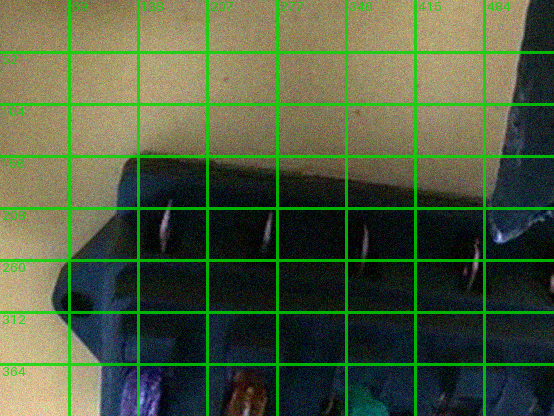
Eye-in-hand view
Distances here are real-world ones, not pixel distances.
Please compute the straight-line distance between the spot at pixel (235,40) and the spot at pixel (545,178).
About 5.2 cm
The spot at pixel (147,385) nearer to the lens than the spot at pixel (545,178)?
No
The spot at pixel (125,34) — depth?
About 11.3 cm
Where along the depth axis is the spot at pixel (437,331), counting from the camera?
About 10.6 cm
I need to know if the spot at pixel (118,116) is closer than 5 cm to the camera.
No
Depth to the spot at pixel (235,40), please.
About 11.4 cm
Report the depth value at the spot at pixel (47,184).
About 12.3 cm
